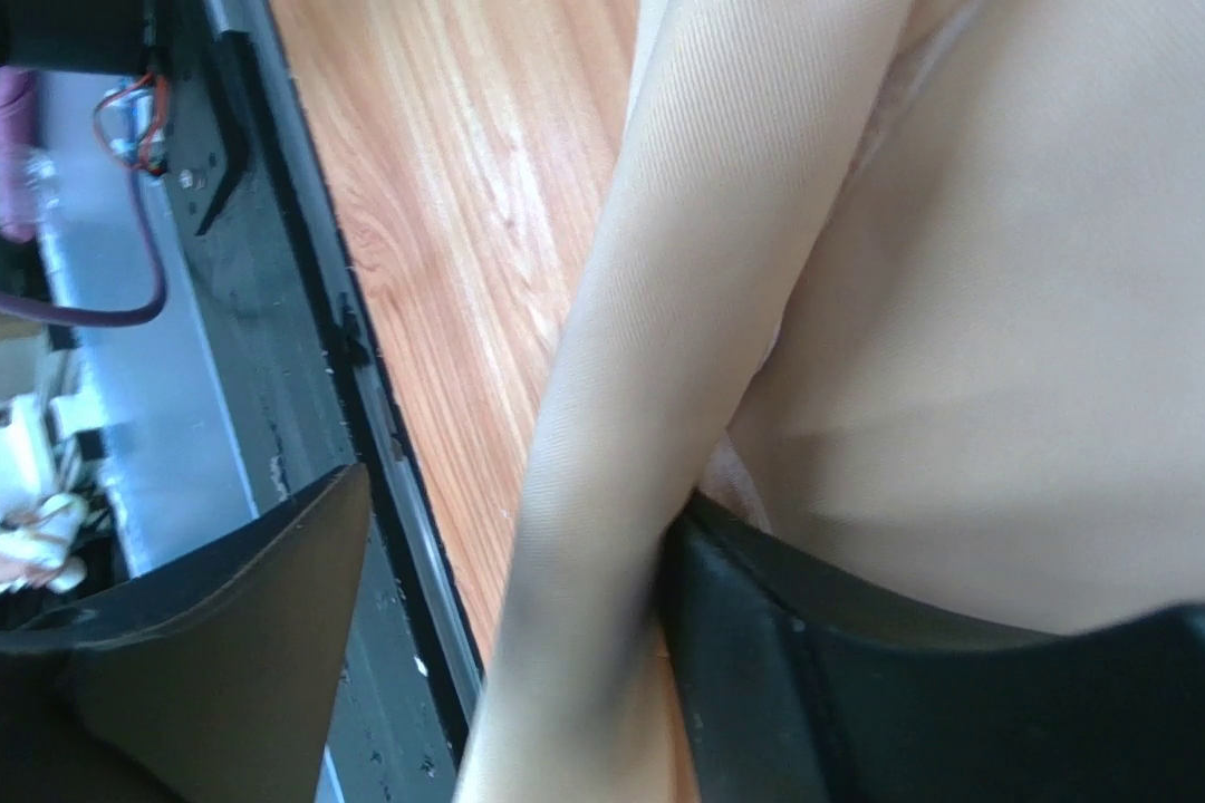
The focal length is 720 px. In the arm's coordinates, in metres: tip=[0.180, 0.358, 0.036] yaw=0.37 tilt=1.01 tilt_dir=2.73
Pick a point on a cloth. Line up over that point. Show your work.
Cloth: at (976, 425)
Where the gripper would land: (596, 455)
Error right in the picture ≈ 0.076 m
Error up in the picture ≈ 0.023 m
Picture right, in the arm's axes = (cos(yaw), sin(yaw)) = (cos(0.37), sin(0.37)) = (0.932, 0.362)
Picture up, in the arm's axes = (-sin(yaw), cos(yaw)) = (-0.362, 0.932)
Move = error right × picture right + error up × picture up = 0.076 × (0.932, 0.362) + 0.023 × (-0.362, 0.932) = (0.063, 0.049) m
New position = tip + move = (0.180, 0.358) + (0.063, 0.049) = (0.243, 0.407) m
Length of the move = √(0.063² + 0.049²) = 0.080 m
Already lined up (within 0.02 m)? 0.080 ≥ 0.02, so no
